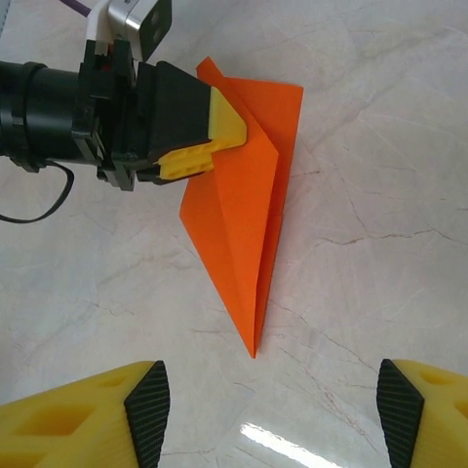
**Determine whether the orange paper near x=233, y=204 is positioned to the right of the gripper in the frame. Answer yes or no.**
no

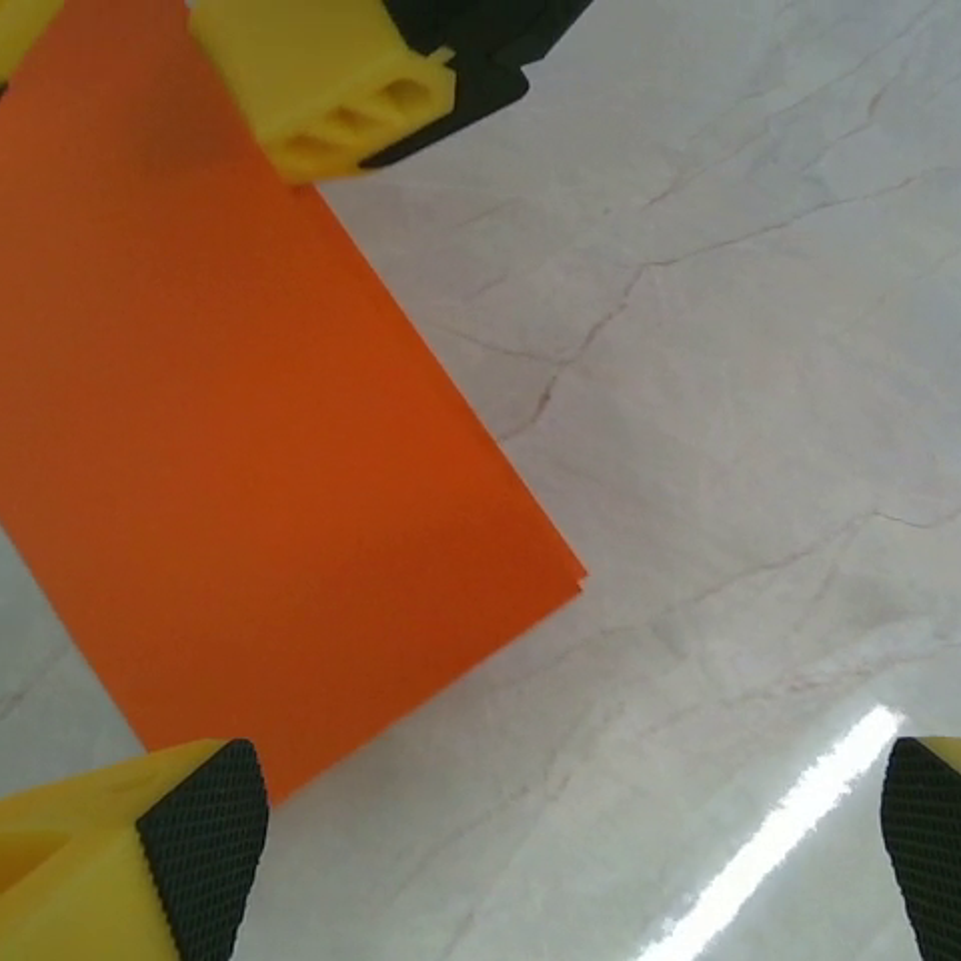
**Determine whether the orange paper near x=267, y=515 is positioned to the right of the gripper in the frame. Answer yes or no.**
no

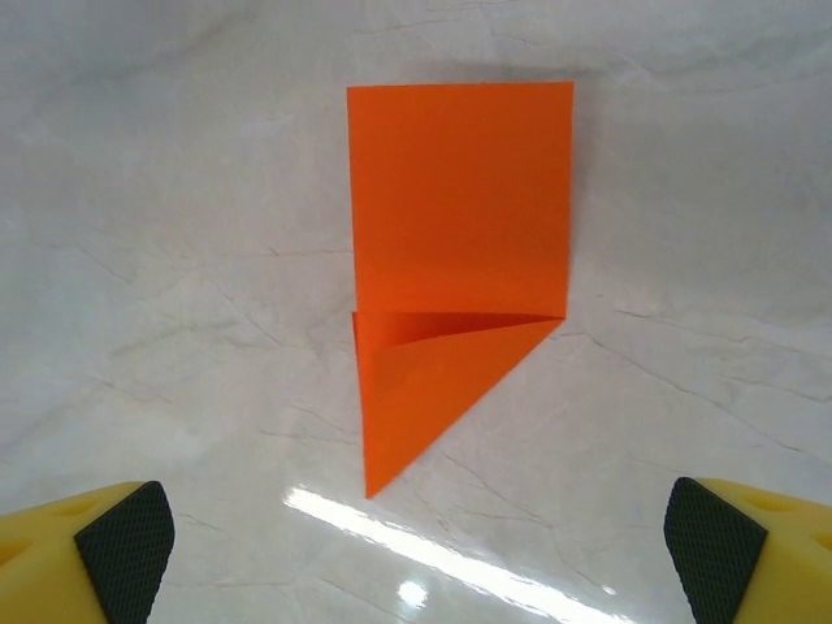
**Determine whether the orange paper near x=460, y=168 is positioned to the right of the gripper in the frame. Answer yes or no.**
yes

